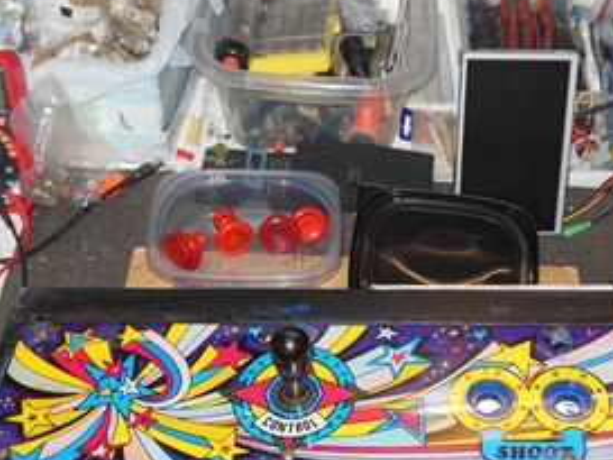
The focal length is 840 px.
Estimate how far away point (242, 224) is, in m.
0.777
